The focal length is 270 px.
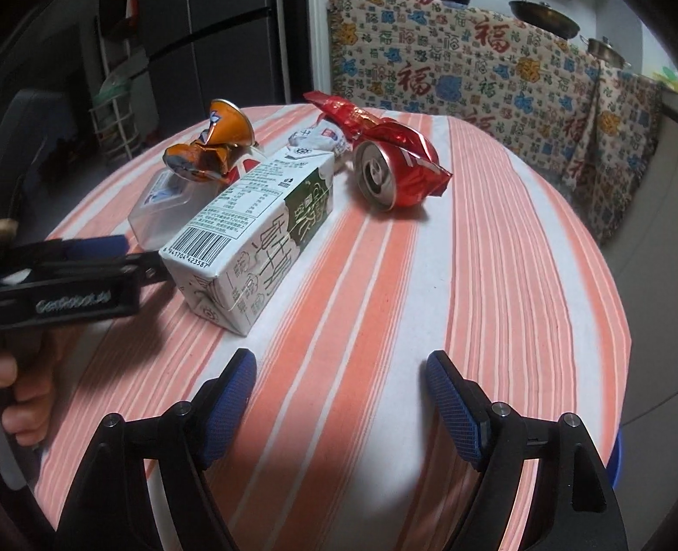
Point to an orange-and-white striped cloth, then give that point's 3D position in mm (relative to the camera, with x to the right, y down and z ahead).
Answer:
(429, 265), at (54, -6, 154)

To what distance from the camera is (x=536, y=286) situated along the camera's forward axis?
0.139 m

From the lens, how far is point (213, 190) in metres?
0.172

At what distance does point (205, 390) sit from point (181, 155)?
6.16 inches

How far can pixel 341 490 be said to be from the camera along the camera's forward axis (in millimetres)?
78

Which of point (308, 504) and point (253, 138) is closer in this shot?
point (308, 504)

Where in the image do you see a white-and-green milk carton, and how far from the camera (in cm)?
[255, 239], 10.6 cm

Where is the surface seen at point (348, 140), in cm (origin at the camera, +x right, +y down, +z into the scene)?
(0.8, -12.2, 22.2)

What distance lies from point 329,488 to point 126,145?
7.270 ft

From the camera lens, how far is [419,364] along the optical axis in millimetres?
113

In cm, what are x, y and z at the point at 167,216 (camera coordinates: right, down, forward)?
(-13.1, -4.6, 17.3)

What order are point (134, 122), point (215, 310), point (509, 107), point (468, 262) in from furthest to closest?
point (134, 122), point (509, 107), point (468, 262), point (215, 310)

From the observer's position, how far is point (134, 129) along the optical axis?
1.327 m

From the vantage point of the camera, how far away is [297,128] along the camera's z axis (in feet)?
1.080

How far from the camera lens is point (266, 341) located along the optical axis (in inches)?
4.82

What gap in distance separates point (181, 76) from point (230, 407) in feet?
4.774

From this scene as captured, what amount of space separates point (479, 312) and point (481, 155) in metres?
0.231

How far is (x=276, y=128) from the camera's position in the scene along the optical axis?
336mm

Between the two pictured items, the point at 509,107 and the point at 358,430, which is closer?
the point at 358,430

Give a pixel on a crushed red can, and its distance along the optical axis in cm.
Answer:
(394, 173), 16.2 cm
